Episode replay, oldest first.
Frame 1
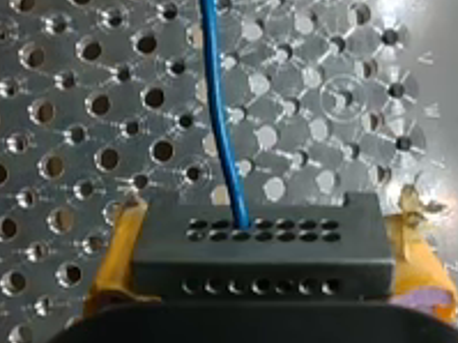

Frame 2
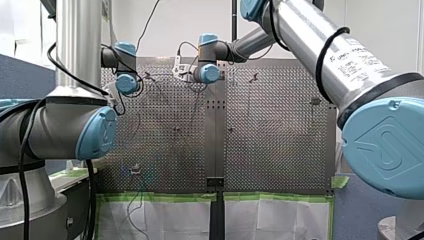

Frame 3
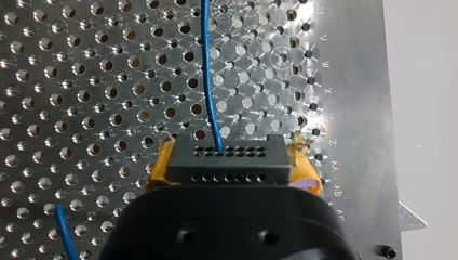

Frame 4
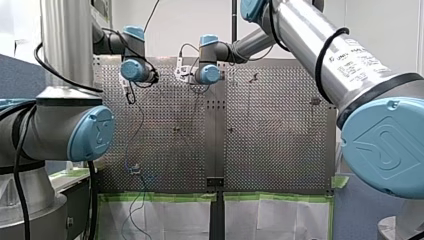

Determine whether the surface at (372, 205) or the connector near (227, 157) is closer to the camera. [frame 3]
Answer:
Closer: the connector near (227, 157)
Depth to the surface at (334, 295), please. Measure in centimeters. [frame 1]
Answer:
I'd say 11.0 cm.
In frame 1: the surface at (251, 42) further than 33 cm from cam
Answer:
no
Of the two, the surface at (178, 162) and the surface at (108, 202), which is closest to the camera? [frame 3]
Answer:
The surface at (178, 162), I think.
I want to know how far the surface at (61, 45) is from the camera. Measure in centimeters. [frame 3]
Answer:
The surface at (61, 45) sits about 23.5 cm away.
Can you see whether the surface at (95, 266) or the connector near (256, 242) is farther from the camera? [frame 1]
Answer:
The surface at (95, 266) lies farther out.
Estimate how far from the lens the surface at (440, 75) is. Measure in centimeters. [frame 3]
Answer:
Looks like 26.7 cm.
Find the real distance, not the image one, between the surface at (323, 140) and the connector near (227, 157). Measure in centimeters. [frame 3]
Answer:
About 16.4 cm apart.
